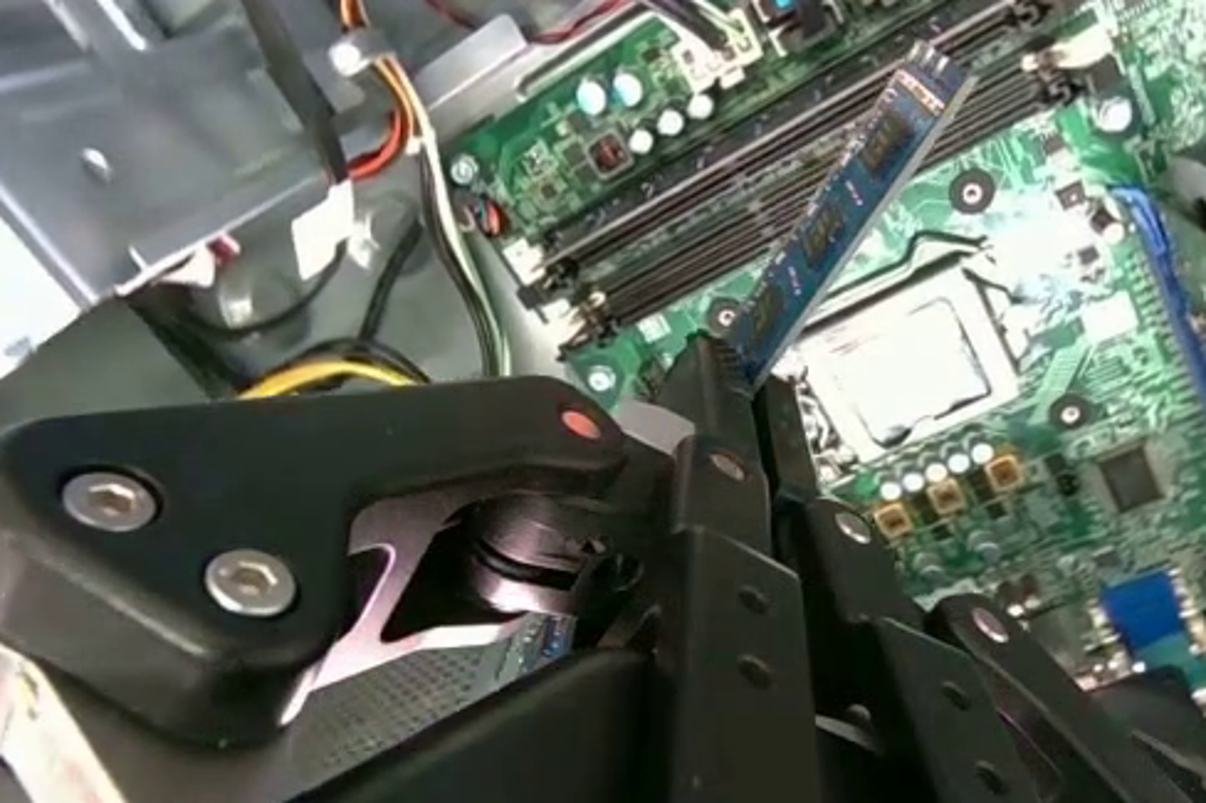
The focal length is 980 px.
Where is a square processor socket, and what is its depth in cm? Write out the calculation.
Pixel: (913, 361)
Endpoints: (819, 402), (993, 325)
Size in the image = √((993 - 819)² + (402 - 325)²) = 190 px
Physical size ≈ 5.4 cm
Depth = focal length · physical size / size in the image = 980 · 5.4 / 190 = 27.9 cm
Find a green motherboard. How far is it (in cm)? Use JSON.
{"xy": [1115, 436], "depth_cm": 29.5}
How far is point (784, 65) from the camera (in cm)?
25.2
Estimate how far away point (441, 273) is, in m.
0.302
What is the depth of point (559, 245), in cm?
26.9
